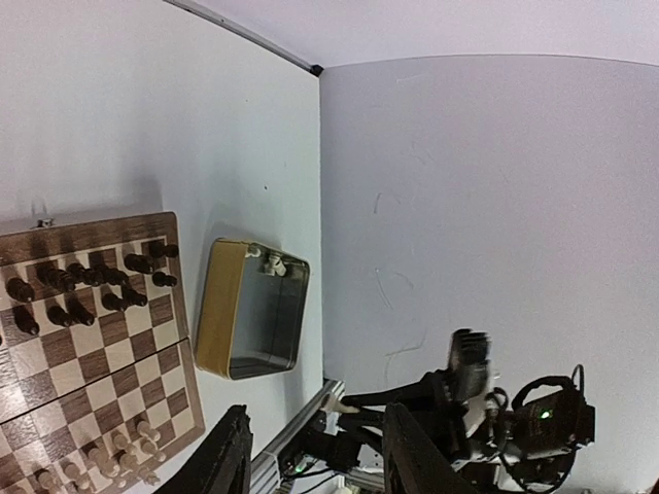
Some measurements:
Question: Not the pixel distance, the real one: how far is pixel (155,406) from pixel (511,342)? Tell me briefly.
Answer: Estimated: 665 millimetres.

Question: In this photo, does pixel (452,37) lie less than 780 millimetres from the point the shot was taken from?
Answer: yes

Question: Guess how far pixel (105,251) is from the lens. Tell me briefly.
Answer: I'd say 279 millimetres.

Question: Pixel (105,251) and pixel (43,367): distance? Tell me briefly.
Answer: It comes to 120 millimetres.

